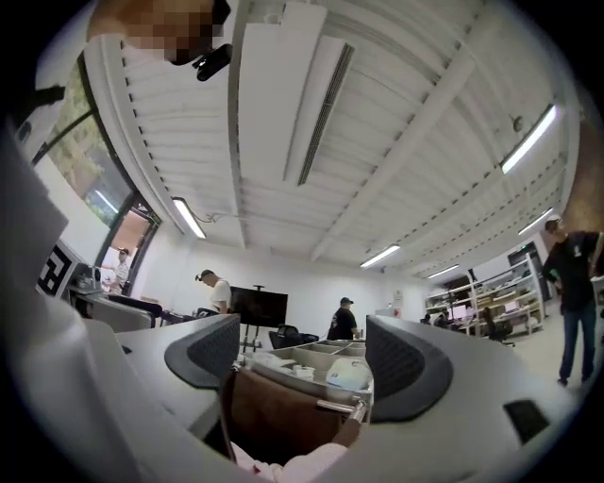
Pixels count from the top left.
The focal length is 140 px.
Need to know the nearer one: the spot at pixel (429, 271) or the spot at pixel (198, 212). It's the spot at pixel (198, 212).
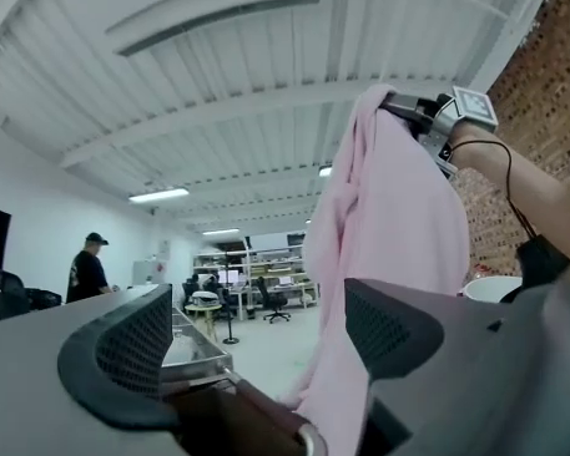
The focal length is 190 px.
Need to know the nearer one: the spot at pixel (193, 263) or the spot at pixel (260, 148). It's the spot at pixel (260, 148).
